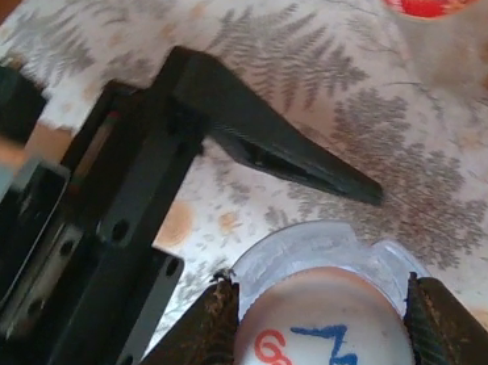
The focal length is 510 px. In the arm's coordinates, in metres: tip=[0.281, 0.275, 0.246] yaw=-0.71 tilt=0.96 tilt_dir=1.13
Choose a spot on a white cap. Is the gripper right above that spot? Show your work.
White cap: pixel (329, 334)
Where the gripper would land: (320, 305)
Gap right in the picture ~ 0.005 m
Gap up in the picture ~ -0.006 m
Picture right, in the arm's axes = (cos(yaw), sin(yaw)) = (cos(-0.71), sin(-0.71)) = (0.758, -0.652)
Picture up, in the arm's axes = (-sin(yaw), cos(yaw)) = (0.652, 0.758)
Move = gap right * picture right + gap up * picture up = 0.005 * (0.758, -0.652) + (-0.006) * (0.652, 0.758) = (0.000, -0.008) m
New position = tip + move = (0.281, 0.275) + (0.000, -0.008) = (0.281, 0.267) m
Length of the move = sqrt(0.000**2 + (-0.008)**2) = 0.008 m
Lined up (within 0.02 m)? 0.008 < 0.02, so yes
